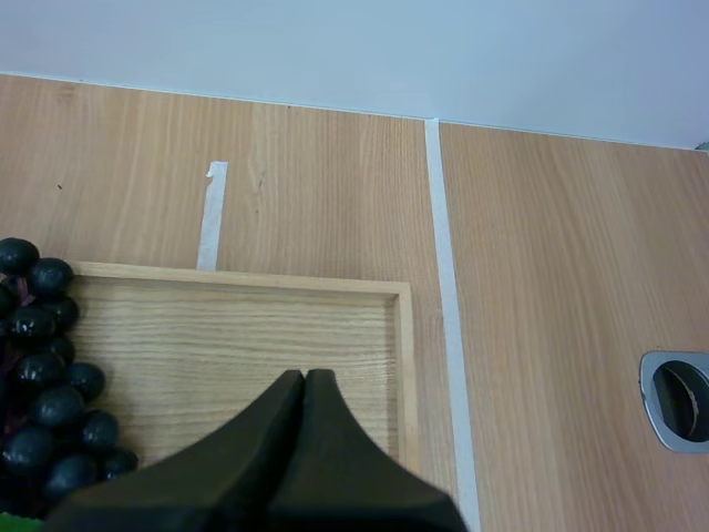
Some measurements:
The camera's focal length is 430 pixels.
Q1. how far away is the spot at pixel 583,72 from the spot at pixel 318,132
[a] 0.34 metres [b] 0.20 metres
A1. [b] 0.20 metres

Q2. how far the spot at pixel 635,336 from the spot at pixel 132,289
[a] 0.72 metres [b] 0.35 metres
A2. [b] 0.35 metres

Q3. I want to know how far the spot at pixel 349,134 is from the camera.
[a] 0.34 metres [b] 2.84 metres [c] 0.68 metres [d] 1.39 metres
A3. [a] 0.34 metres

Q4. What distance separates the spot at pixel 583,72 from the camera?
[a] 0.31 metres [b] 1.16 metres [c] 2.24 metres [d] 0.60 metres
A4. [a] 0.31 metres

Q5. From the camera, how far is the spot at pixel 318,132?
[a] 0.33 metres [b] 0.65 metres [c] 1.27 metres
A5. [a] 0.33 metres

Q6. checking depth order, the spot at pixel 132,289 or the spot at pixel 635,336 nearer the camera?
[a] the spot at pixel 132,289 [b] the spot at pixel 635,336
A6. [a] the spot at pixel 132,289

